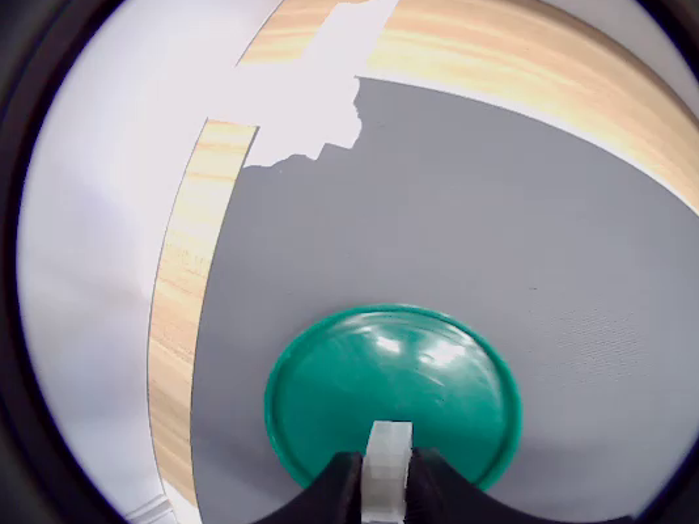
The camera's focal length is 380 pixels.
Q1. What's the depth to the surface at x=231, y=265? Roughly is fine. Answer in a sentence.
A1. It's roughly 13 centimeters from the lens.

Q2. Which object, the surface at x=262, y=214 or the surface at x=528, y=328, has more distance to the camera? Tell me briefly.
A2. Looks like the surface at x=262, y=214.

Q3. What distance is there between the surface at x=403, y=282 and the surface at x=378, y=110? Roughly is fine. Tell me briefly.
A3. Around 6 centimeters, point to point.

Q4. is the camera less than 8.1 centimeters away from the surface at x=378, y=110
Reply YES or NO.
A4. NO

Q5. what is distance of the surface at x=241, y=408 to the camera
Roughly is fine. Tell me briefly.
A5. Roughly 12 centimeters.

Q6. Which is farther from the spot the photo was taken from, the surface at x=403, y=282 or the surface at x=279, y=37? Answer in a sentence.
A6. The surface at x=279, y=37 is further away.

